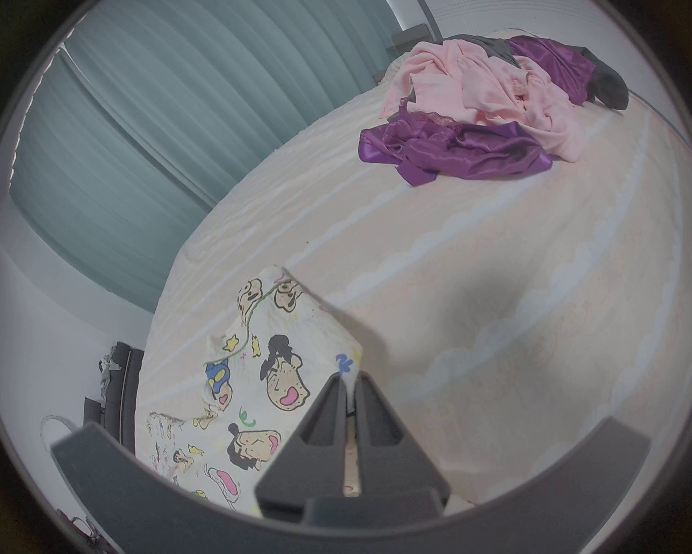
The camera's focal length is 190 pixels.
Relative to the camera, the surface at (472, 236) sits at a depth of 0.11 m.
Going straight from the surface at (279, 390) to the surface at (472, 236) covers 0.17 m.
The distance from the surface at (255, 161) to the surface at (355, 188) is 1.20 m.
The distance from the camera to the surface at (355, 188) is 0.21 m.
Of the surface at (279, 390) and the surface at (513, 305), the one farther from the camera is the surface at (279, 390).
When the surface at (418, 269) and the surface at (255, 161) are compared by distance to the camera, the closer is the surface at (418, 269).
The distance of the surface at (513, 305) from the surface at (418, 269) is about 0.06 m.
